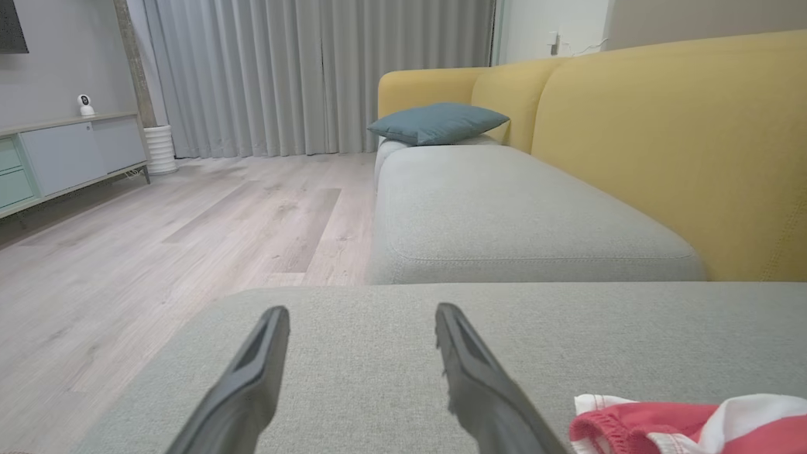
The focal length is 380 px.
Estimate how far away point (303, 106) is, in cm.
352.9
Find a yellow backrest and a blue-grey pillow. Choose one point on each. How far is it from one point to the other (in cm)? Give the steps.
Yellow backrest: at (702, 126), depth ≈ 66.6 cm
Blue-grey pillow: at (444, 122), depth ≈ 161.6 cm
Difference across the image ≈ 48.5 cm
Depth difference = 161.6 - 66.6 = 95.0 cm
Distance = √(difference across the image² + depth difference²) = √(48.5² + 95.0²) = 106.7 cm
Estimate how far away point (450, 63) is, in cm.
328.9
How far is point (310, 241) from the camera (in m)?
1.637
